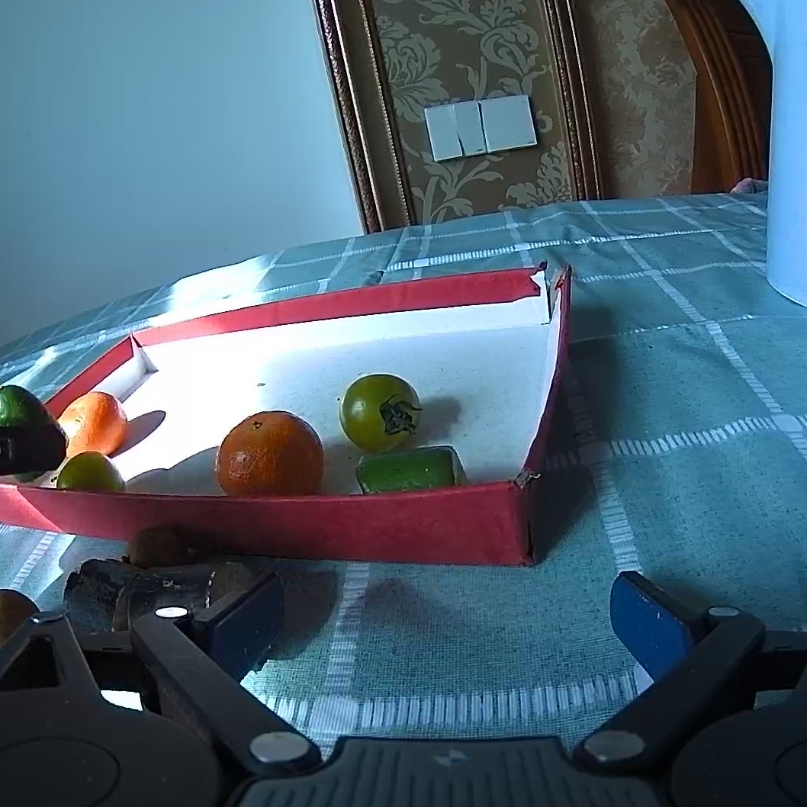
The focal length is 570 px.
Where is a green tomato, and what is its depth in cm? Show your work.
Location: (379, 411)
Endpoints: (340, 413), (419, 413)
Size in pixels = 419 - 340 = 79 px
Physical size ≈ 3.4 cm
Distance from the camera = focal length * physical size / size in pixels = 570 * 3.4 / 79 = 24.5 cm
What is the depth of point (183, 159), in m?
0.771
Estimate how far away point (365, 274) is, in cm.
48.9
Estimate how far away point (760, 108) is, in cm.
80.7
